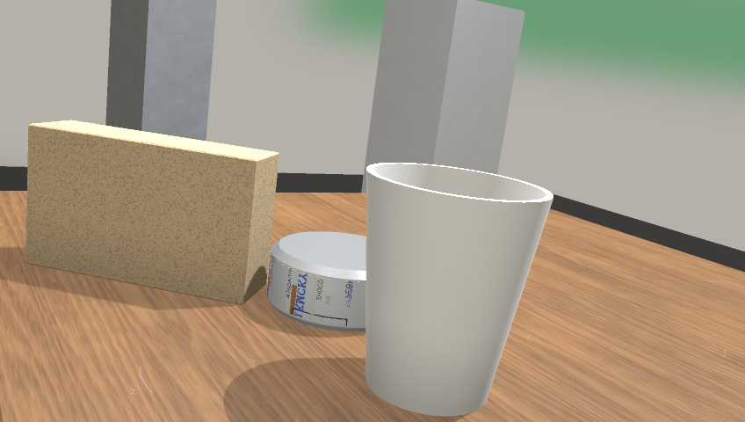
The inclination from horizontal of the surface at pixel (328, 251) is 0 deg.
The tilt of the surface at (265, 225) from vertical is 0 deg.
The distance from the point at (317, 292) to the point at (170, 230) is 0.094 m.
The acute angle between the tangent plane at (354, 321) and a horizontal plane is 90 deg.
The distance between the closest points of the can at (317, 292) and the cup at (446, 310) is 0.025 m.
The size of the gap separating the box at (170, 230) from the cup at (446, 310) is 0.082 m.
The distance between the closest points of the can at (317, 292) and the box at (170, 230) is 0.006 m.
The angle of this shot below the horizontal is 12 deg.
